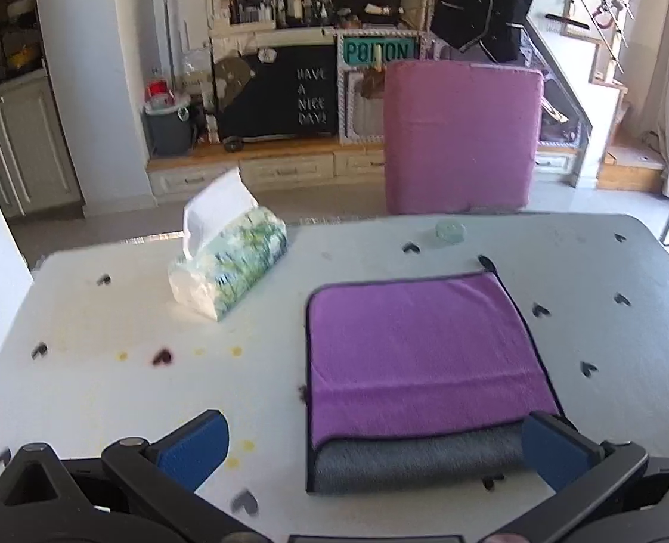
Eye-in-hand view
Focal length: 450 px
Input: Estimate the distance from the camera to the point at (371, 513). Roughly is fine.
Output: 15 inches
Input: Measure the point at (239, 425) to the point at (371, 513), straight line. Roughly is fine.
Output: 7 inches
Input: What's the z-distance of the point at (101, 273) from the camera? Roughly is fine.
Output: 27 inches
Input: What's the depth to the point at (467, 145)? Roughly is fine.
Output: 76 inches
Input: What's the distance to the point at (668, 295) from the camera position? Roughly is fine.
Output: 24 inches
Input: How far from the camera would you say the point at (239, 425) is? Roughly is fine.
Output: 18 inches
